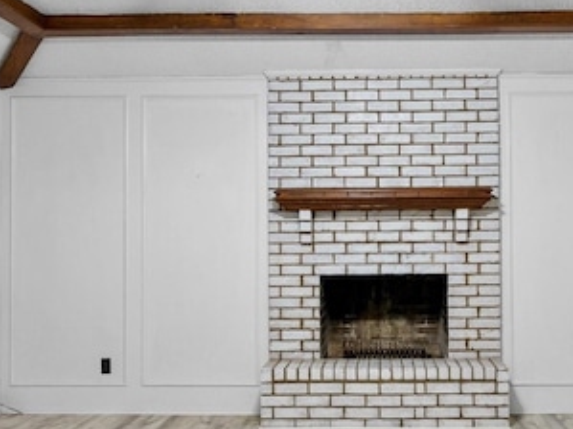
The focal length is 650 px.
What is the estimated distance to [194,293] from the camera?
448 centimetres

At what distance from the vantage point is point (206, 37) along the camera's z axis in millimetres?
4202

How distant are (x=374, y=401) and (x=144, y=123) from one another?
2402 millimetres

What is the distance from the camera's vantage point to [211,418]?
168 inches

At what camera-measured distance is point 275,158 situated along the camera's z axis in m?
4.46

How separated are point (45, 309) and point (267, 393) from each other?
1.68 m

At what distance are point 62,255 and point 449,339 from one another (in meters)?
2.68

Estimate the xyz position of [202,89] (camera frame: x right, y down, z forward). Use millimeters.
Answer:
(-550, -847, 4540)

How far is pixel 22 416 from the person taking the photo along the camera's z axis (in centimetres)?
449

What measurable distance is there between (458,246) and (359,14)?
1633 mm

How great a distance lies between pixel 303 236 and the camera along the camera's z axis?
173 inches

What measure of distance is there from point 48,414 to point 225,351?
1236 millimetres

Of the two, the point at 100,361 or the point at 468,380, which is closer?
the point at 468,380

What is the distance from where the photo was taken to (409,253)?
4.33m

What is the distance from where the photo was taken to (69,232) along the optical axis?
181 inches

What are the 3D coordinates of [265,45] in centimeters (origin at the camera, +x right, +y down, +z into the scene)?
(-12, -108, 425)

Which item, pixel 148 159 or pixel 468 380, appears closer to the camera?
pixel 468 380

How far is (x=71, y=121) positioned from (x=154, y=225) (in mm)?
896

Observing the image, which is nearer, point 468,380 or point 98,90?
point 468,380

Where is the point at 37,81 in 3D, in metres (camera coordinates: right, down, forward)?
(-1.65, -0.89, 4.66)

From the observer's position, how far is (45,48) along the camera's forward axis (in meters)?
4.46
